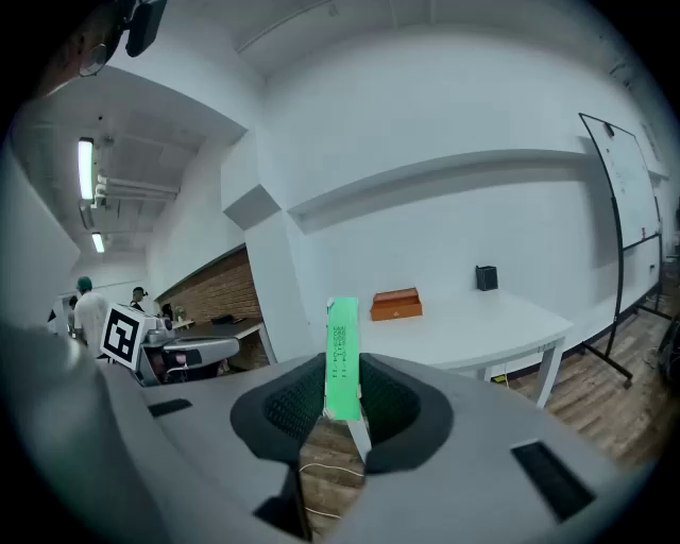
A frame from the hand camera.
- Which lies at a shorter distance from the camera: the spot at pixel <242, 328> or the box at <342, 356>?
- The box at <342, 356>.
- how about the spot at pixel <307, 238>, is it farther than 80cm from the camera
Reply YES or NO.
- YES.
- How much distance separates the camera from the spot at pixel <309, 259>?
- 124.7cm.
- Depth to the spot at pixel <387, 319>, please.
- 81.4cm.
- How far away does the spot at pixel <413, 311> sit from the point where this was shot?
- 76.6cm.
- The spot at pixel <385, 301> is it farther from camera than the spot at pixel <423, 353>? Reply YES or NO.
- YES.
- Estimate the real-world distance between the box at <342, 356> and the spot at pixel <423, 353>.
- 55.4cm.
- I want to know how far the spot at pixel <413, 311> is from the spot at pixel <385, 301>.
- 22.9cm.
